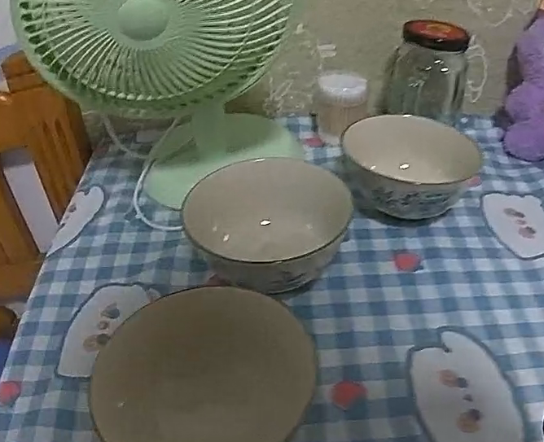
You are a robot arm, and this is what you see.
What's the range from the camera to the point at [448, 222]? A rough figure will do. Don't use digits.
forty-five centimetres
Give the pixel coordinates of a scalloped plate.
not in frame
What's the camera depth reading for the green fan near [158, 15]? A rough figure will do. Don't use digits.
thirty-two centimetres
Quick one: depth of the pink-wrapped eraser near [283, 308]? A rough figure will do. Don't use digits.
no pink-wrapped eraser in view
What's the distance to the point at [116, 56] from the camera position? A rough figure will do. Don't use digits.
thirty-four centimetres
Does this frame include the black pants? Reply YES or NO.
NO
Give the pixel coordinates of a blue checked tablecloth.
[386, 333]
Where in the image can you see a small white-lidded tub?
[343, 97]
